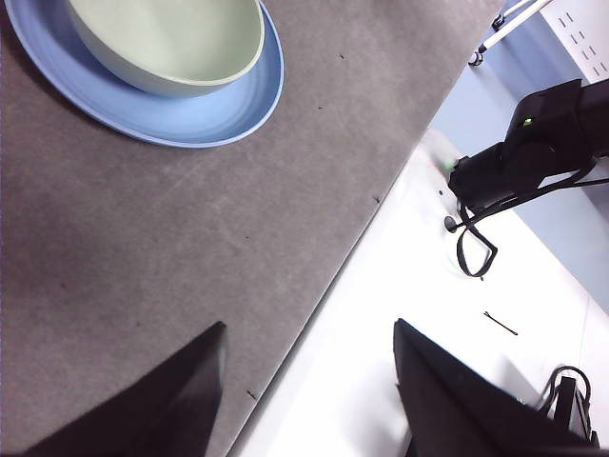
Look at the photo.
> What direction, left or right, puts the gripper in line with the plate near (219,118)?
left
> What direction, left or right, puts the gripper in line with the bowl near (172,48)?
left
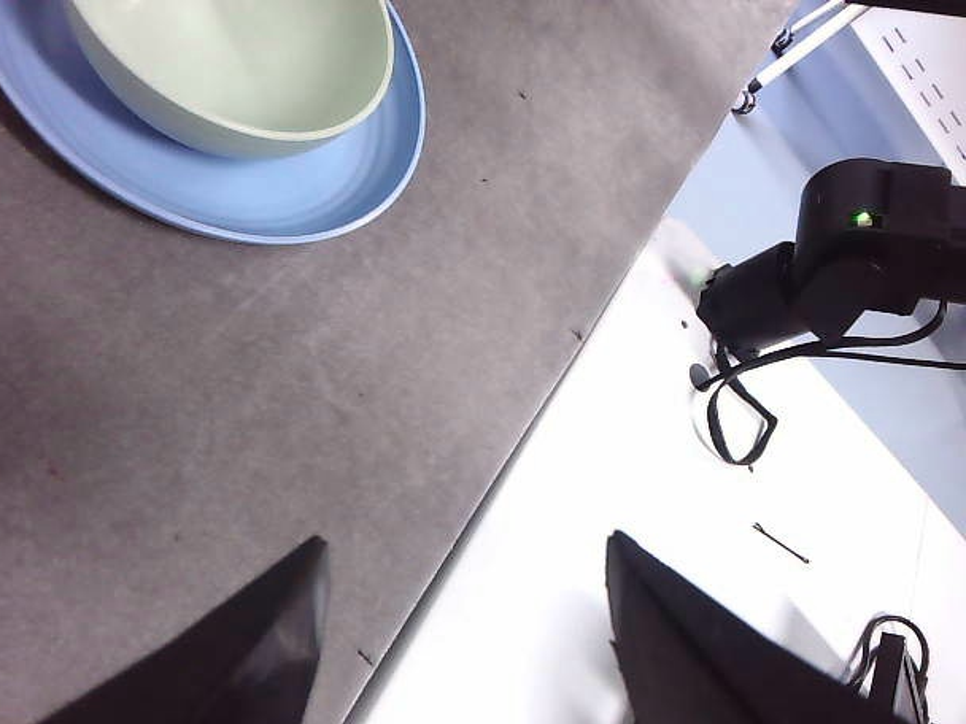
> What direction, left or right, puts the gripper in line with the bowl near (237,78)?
left
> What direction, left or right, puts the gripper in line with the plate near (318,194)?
left
